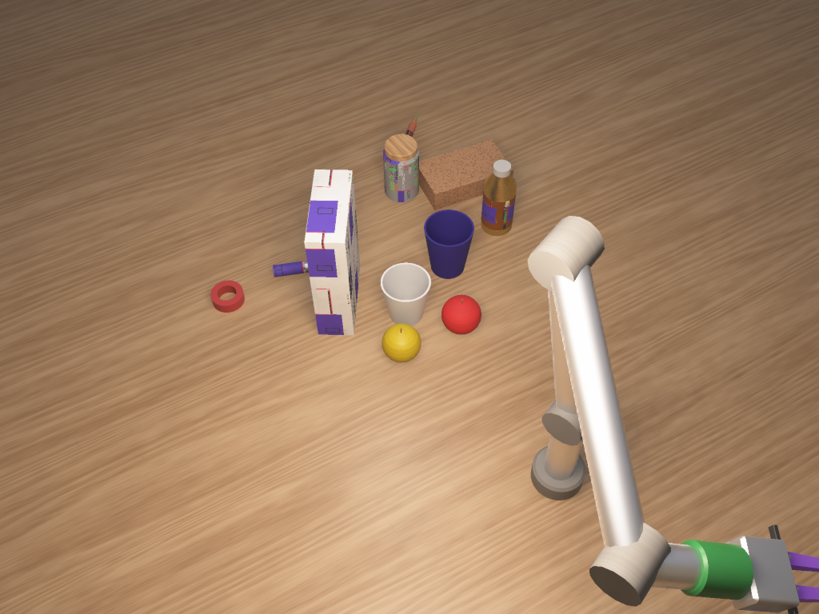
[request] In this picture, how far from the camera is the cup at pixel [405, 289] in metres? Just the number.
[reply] 1.50
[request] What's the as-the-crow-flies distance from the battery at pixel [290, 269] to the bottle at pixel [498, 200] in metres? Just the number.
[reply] 0.37
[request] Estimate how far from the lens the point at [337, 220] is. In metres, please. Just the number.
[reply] 1.32
